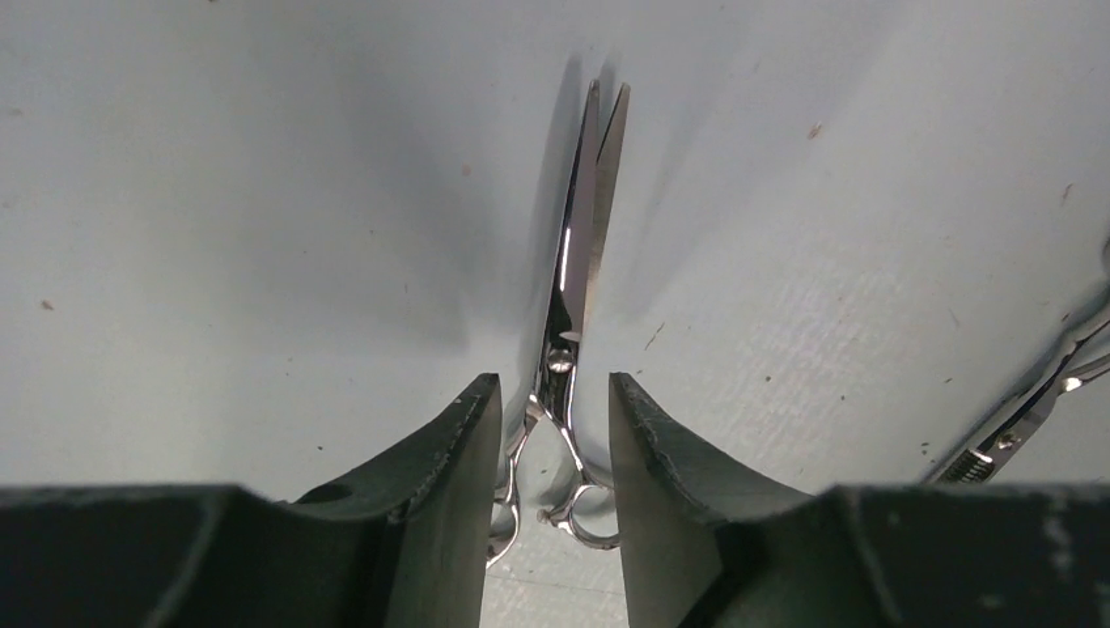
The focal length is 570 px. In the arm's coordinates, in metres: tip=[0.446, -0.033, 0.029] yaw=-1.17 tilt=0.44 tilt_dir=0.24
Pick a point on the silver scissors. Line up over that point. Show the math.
Silver scissors: pixel (590, 189)
Where the gripper would land: (549, 358)
Error right in the image ≈ 0.011 m
Error up in the image ≈ 0.050 m
Image right, in the arm's axes = (cos(yaw), sin(yaw)) = (cos(-1.17), sin(-1.17)) = (0.390, -0.921)
Image up, in the arm's axes = (-sin(yaw), cos(yaw)) = (0.921, 0.390)
Move = error right × image right + error up × image up = 0.011 × (0.390, -0.921) + 0.050 × (0.921, 0.390) = (0.050, 0.009) m
New position = tip + move = (0.446, -0.033) + (0.050, 0.009) = (0.496, -0.024) m
Length of the move = √(0.050² + 0.009²) = 0.051 m
Already lined up (within 0.02 m)? 0.051 ≥ 0.02, so no
